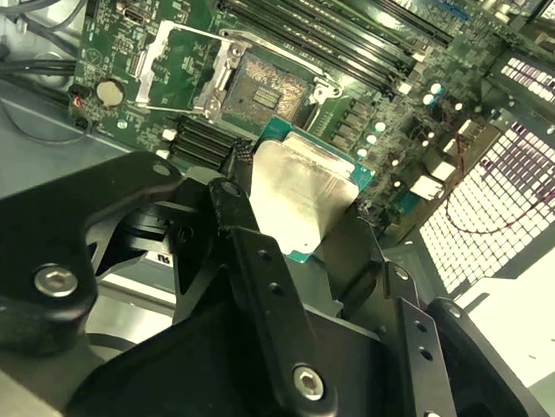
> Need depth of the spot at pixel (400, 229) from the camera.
352 millimetres, roughly.
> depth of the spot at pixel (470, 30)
That's 279 millimetres.
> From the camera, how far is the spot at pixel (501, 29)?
Somewhere near 224 millimetres.
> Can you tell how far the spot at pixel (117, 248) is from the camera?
Maybe 101 millimetres.
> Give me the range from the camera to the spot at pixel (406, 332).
That's 87 millimetres.
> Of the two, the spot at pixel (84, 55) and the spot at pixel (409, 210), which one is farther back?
The spot at pixel (409, 210).
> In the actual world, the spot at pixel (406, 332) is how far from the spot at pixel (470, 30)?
Estimated: 270 millimetres.
